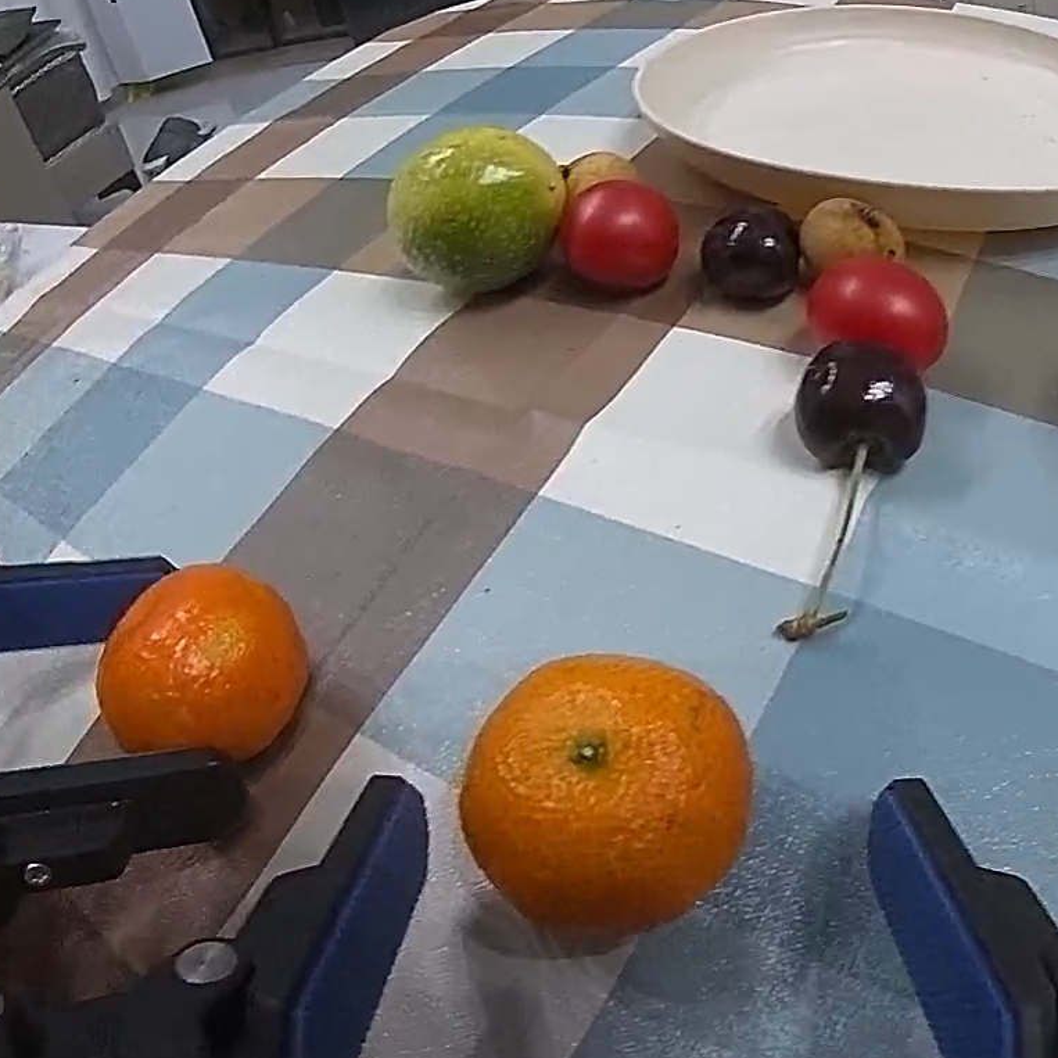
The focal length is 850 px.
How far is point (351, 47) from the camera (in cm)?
201.7
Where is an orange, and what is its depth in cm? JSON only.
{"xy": [608, 774], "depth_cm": 10.5}
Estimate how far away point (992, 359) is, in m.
0.19
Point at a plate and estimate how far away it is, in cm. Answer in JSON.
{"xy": [963, 122], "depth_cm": 26.9}
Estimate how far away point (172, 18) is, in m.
2.16
